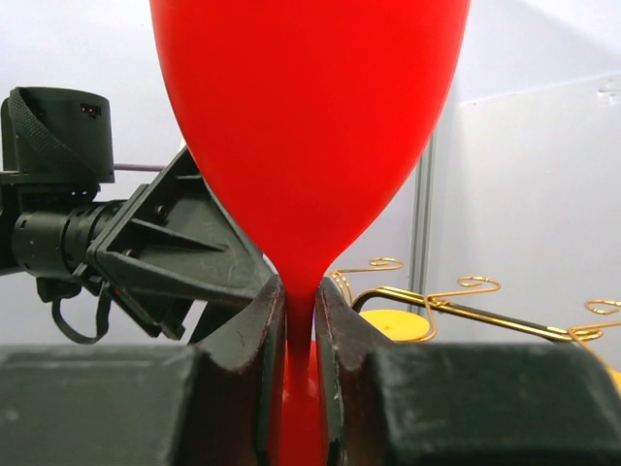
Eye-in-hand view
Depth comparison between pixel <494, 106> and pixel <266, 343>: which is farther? I'd go with pixel <494, 106>.
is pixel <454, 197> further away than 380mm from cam yes
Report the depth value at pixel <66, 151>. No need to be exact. The depth is 234mm.
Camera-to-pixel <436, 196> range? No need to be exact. Depth: 875mm.
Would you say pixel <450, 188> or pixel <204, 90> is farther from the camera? pixel <450, 188>
